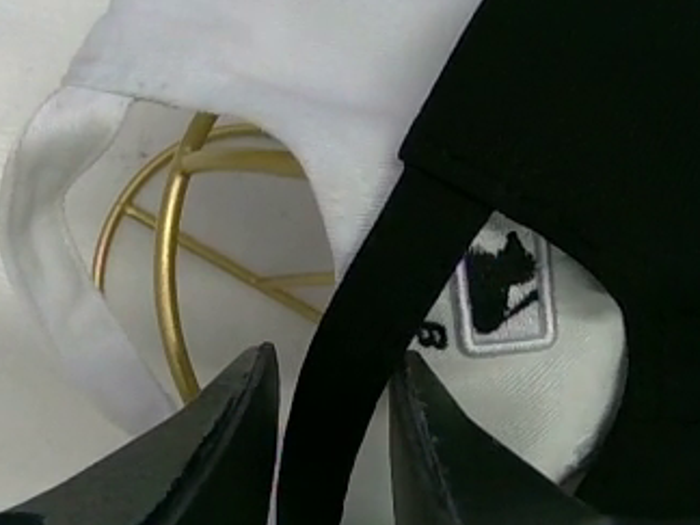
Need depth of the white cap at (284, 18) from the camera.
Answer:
16.9 centimeters
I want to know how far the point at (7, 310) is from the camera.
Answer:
34.6 centimeters
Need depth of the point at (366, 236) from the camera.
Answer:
14.6 centimeters
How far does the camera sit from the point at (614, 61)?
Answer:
14.4 centimeters
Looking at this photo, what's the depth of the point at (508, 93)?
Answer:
14.3 centimeters
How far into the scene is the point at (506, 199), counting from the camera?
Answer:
14.3 centimeters
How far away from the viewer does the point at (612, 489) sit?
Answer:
15.6 centimeters
